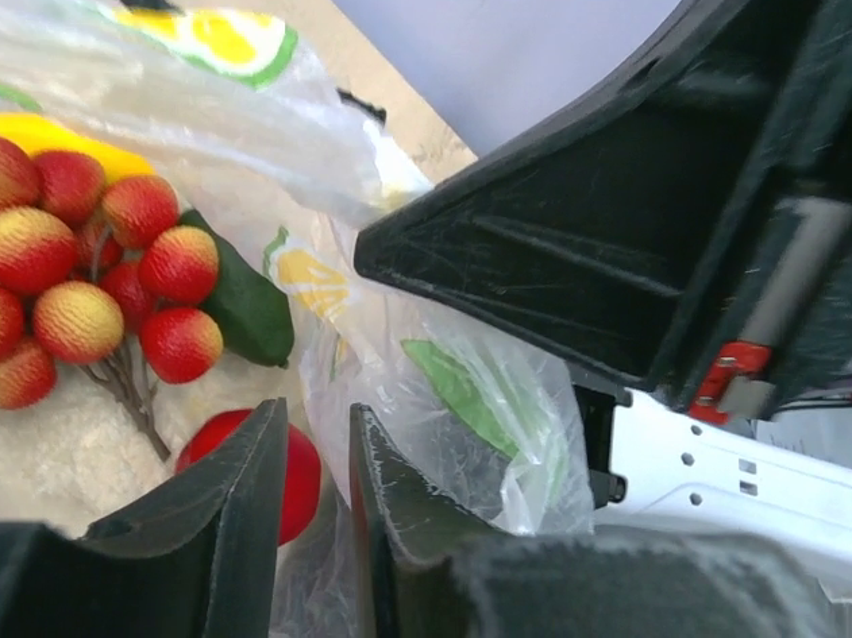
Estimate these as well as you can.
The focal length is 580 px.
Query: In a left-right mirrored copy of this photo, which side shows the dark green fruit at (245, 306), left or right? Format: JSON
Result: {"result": "right"}
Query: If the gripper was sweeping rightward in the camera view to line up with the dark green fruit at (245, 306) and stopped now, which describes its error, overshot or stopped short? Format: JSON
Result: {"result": "overshot"}
